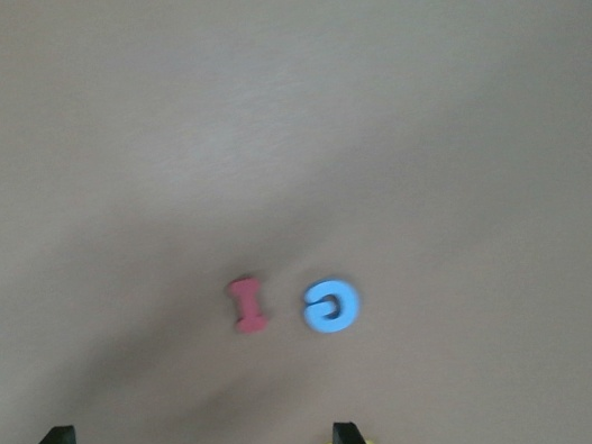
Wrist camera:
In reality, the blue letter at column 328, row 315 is 3 cm wide.
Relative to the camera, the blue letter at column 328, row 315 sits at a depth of 26 cm.
